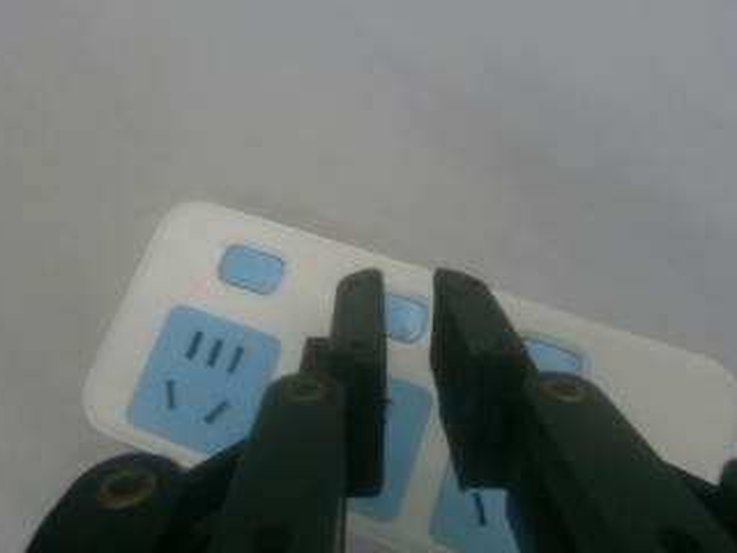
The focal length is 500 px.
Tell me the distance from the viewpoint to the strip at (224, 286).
5.5 inches
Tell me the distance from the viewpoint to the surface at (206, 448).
5.1 inches
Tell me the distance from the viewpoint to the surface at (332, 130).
7.2 inches
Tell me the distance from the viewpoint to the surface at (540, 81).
7.2 inches
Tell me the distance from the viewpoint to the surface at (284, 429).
2.5 inches
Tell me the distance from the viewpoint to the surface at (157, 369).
5.3 inches
